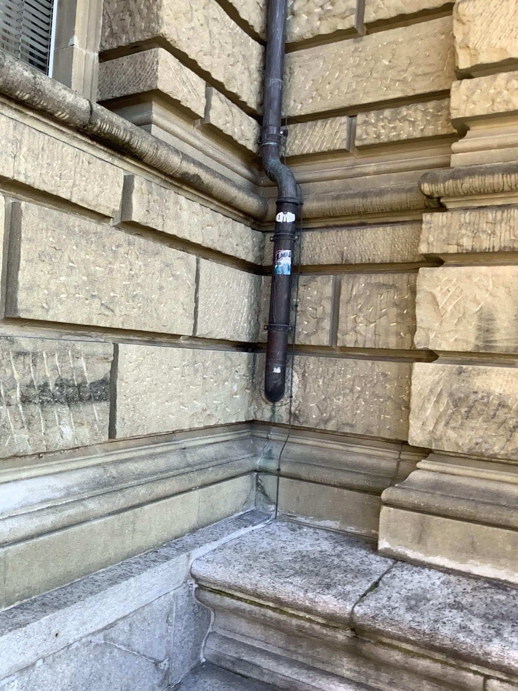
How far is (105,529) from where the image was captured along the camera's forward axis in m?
2.45

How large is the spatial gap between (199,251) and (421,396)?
1.43m

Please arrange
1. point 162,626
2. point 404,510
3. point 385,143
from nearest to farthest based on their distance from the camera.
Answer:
point 162,626
point 404,510
point 385,143

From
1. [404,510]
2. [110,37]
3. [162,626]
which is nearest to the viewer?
[162,626]

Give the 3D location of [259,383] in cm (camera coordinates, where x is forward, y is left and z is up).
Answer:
(369, -1, -29)

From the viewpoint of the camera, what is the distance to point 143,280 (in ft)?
9.00

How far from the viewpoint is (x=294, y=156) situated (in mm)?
3789

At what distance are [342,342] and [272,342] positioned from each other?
0.45 meters

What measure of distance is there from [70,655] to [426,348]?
7.06 feet

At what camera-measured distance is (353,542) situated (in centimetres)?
306

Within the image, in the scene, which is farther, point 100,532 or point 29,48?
point 29,48

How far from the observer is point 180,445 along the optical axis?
311cm

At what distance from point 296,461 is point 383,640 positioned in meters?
1.27

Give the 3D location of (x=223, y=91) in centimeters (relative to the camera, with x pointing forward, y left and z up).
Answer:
(341, 20, 147)

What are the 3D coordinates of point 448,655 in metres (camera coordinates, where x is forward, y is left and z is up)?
(2.19, -0.73, -1.22)

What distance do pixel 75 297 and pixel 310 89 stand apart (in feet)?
7.53

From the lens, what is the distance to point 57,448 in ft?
7.62

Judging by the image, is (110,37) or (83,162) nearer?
(83,162)

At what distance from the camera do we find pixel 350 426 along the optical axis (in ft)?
11.2

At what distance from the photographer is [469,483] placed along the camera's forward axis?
2.84m

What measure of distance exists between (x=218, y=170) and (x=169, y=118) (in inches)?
15.8

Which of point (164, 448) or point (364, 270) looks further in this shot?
point (364, 270)

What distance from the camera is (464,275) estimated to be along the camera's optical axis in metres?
2.94
